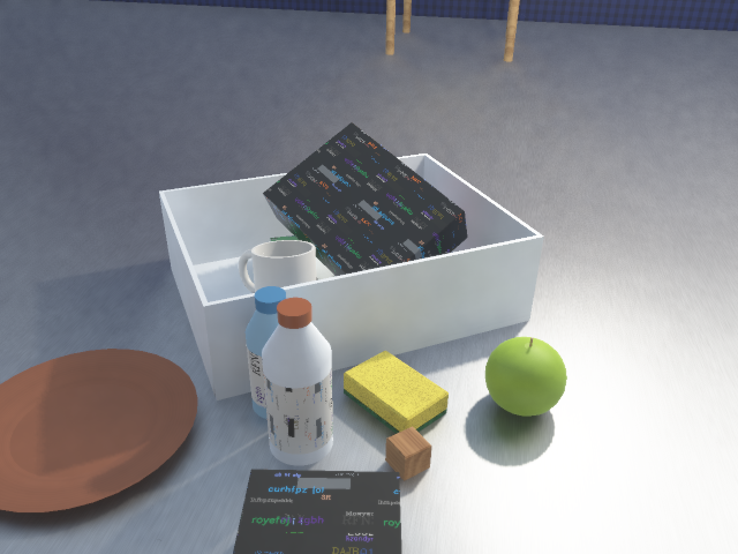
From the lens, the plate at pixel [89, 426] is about sixty-six centimetres away.
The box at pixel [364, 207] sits eighty centimetres from the camera.
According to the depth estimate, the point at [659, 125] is one hundred fifty-four centimetres from the camera.
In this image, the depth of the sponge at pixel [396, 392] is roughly sixty-seven centimetres.
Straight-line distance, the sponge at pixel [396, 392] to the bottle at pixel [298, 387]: thirteen centimetres.
